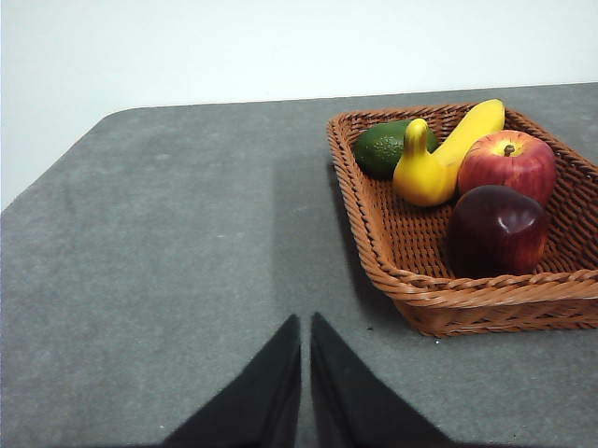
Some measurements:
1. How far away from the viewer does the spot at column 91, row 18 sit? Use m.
0.625 m
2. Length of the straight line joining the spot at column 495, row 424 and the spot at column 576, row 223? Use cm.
17.5 cm
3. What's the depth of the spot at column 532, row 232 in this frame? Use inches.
10.1 in
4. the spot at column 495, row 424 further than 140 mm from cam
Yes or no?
yes
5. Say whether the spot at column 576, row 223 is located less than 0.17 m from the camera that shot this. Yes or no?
no
